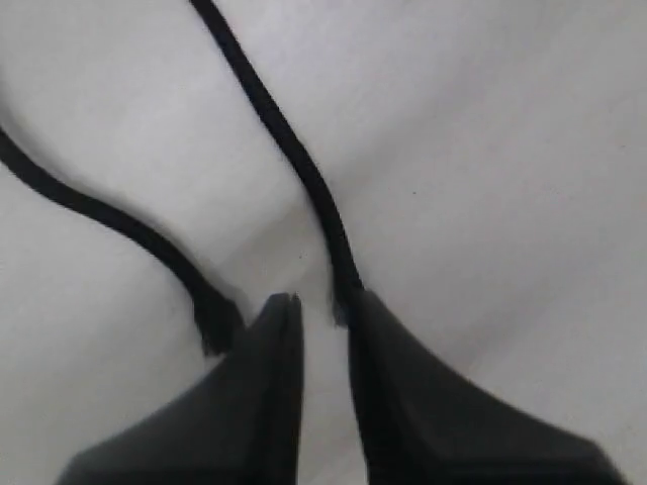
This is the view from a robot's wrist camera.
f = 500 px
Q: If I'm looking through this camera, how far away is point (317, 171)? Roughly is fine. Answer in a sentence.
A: The distance between the camera and point (317, 171) comes out to 17 cm.
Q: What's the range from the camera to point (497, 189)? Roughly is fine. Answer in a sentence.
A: Relative to the camera, point (497, 189) sits at a depth of 18 cm.
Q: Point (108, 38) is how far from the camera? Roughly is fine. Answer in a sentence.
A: The estimated depth of point (108, 38) from the camera is 16 cm.
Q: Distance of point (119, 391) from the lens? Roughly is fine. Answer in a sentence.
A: Point (119, 391) appears at a camera distance of 18 cm.
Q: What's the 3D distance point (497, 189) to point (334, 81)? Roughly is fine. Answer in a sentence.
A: Point (497, 189) and point (334, 81) sit about 7 cm from each other.
